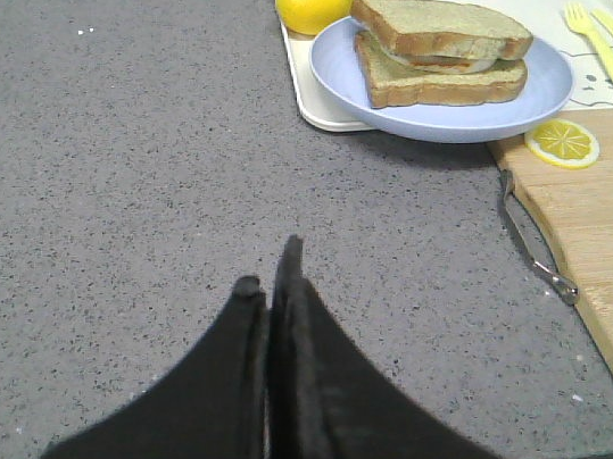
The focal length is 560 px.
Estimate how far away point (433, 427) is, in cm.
6.6
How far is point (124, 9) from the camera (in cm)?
61.5
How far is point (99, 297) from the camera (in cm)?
36.5
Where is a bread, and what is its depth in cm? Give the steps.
Pixel: (396, 84)
Endpoints: (362, 67), (516, 96)
Size in pixels = sqrt((516 - 362)**2 + (96 - 67)**2) = 157 px
Physical size ~ 13.0 cm
Distance from the camera = focal length * physical size / size in pixels = 560 * 13.0 / 157 = 46.4 cm
